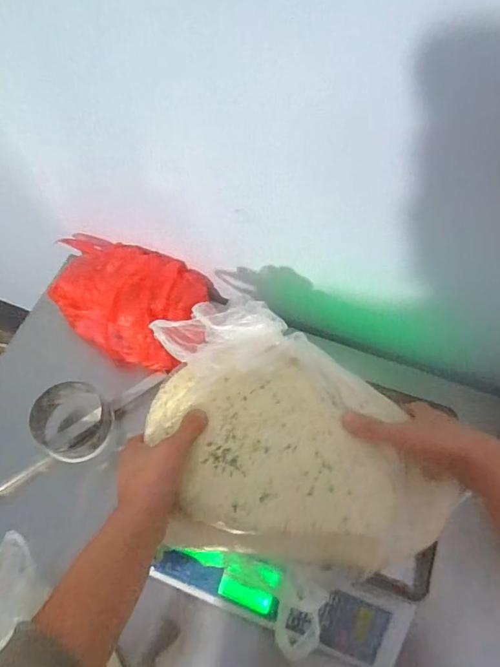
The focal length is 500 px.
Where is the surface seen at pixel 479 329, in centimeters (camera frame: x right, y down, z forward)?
(29.0, -0.4, 62.6)

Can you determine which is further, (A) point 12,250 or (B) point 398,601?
(A) point 12,250

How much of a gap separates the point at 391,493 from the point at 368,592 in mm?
131

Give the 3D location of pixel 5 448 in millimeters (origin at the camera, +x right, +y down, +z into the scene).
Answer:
(-388, 183, 788)

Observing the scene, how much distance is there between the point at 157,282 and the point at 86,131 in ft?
3.10

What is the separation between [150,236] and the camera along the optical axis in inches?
64.31

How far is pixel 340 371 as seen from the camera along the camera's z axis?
1.854 ft

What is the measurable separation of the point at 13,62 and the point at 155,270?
961 millimetres

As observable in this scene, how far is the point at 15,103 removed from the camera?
55.16 inches

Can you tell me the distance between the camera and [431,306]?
650 mm

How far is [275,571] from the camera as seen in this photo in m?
0.56

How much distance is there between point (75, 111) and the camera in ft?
4.80

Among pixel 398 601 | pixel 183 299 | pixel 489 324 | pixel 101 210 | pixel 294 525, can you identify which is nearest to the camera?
pixel 294 525

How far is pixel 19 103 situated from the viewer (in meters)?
1.41

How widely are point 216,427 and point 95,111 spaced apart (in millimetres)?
1283

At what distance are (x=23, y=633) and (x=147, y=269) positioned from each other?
0.54 meters

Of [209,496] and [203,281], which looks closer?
[209,496]

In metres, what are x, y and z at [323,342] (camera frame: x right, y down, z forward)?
(0.128, 0.015, 0.860)

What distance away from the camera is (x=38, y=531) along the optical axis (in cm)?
77.7

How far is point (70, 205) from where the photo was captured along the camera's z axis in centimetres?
160.2

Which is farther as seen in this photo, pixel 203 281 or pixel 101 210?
pixel 101 210

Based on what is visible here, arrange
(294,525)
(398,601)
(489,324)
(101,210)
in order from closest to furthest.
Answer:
(294,525) → (398,601) → (489,324) → (101,210)

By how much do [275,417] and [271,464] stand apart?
0.162 ft
